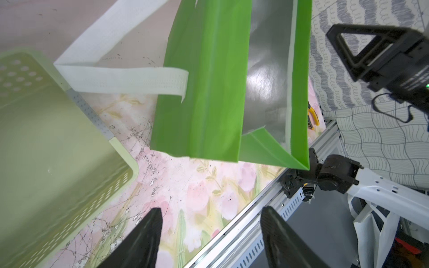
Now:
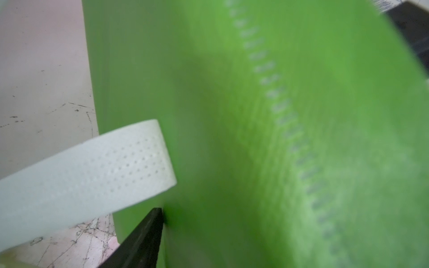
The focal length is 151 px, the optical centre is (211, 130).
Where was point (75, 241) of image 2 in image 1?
[128, 137]
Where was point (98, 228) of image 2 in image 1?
[141, 137]
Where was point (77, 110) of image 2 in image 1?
[149, 63]
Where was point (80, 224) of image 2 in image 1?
[133, 130]
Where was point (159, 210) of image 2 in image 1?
on the gripper
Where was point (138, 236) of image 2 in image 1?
on the gripper
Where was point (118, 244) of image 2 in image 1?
[149, 152]
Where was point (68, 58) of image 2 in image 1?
[154, 29]
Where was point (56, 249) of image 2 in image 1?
[119, 136]
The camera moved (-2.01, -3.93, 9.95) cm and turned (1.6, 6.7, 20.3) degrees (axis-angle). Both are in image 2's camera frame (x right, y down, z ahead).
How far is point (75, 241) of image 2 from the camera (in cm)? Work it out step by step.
Same point in image 1: (128, 137)
Lens distortion: small, but non-square pixels can throw off triangulation
Depth ≈ 17.8 cm
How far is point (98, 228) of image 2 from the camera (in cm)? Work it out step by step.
Same point in image 1: (141, 137)
Lens distortion: small, but non-square pixels can throw off triangulation
Depth ≈ 19.1 cm
